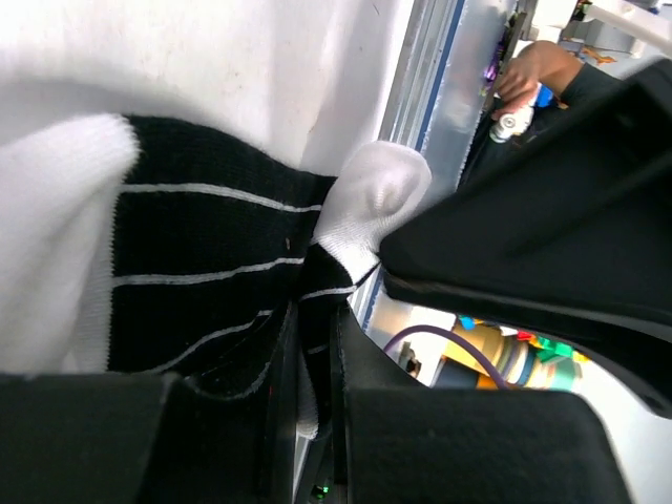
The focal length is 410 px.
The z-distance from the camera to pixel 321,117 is 13.1 centimetres.
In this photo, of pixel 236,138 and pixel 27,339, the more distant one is pixel 236,138.
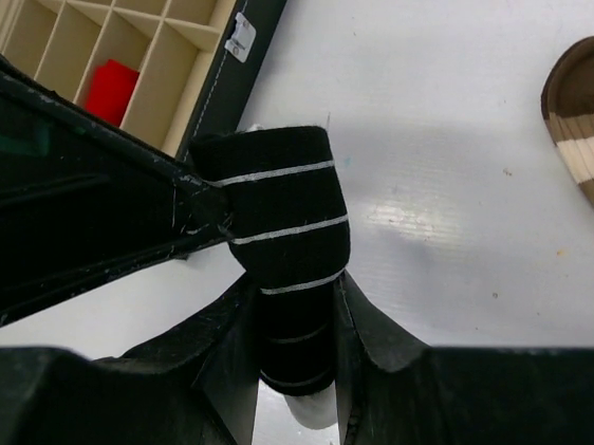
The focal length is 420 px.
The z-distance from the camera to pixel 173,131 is 35.1 centimetres.
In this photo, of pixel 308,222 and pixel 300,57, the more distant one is pixel 300,57.
